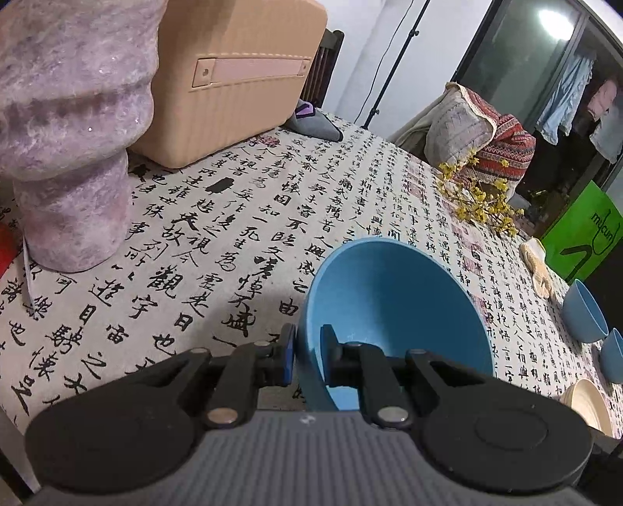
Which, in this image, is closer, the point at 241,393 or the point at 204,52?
the point at 241,393

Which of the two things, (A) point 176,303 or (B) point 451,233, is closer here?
(A) point 176,303

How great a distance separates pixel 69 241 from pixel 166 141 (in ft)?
0.48

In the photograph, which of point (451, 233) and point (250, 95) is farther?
point (451, 233)

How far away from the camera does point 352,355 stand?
10.1 centimetres

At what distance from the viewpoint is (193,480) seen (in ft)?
0.12

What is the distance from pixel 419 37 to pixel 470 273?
1.67 m

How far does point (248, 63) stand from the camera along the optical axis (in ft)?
0.91

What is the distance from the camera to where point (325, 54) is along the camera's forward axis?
930 millimetres

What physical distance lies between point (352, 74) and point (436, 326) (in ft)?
6.10

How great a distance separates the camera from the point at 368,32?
1.32 metres

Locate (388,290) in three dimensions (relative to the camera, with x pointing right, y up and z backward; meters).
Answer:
(0.062, -0.025, -0.222)

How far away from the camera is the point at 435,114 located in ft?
3.44

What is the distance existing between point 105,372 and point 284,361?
0.468 ft

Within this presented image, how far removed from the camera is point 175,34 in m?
0.18

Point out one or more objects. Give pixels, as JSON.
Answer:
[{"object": "cream dish", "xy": [588, 405]}]

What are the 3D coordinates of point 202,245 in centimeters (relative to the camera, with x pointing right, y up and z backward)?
(-9.7, 1.2, -25.3)

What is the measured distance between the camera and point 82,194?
15.1 cm
